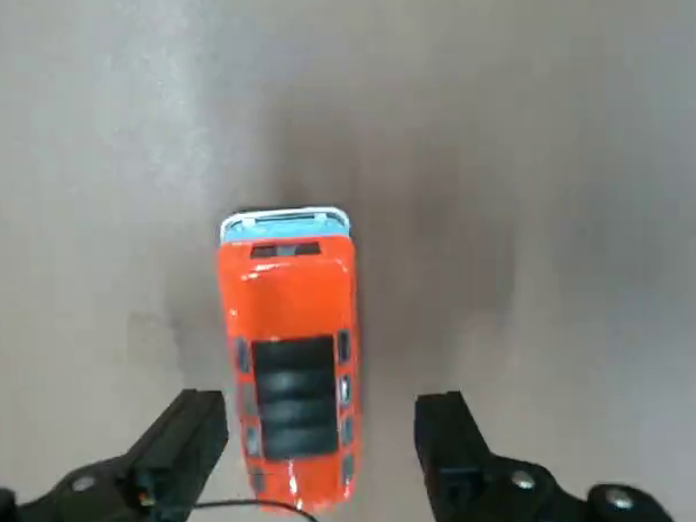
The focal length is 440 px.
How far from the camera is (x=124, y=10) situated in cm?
15.6

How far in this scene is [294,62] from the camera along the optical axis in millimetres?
168

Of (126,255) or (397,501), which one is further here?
(397,501)

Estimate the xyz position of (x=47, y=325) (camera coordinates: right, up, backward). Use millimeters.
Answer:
(-128, -28, -189)

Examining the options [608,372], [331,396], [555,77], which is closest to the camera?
[331,396]

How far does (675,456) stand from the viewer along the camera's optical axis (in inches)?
10.28

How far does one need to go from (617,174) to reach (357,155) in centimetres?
12.1

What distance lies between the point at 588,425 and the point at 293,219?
0.204 meters

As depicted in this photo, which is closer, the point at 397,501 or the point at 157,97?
the point at 157,97

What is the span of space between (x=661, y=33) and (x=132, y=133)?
0.219 m

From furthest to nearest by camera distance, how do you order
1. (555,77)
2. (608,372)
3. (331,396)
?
1. (608,372)
2. (555,77)
3. (331,396)

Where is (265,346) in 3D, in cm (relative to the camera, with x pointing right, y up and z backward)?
(-2.8, -2.8, -14.8)

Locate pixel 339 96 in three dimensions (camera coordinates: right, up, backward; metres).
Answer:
(-0.003, 0.065, -0.174)

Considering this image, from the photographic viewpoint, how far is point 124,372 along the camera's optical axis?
0.656ft

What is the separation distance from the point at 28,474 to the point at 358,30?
0.249 metres

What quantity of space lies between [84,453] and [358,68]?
0.216m

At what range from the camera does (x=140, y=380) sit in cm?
20.2

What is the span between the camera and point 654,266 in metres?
0.218

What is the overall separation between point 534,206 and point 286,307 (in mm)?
124

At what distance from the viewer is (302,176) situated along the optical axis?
7.18 inches

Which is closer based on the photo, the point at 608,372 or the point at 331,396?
the point at 331,396

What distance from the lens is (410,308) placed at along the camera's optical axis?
0.681 ft

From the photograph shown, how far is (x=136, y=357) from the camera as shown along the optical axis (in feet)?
0.650
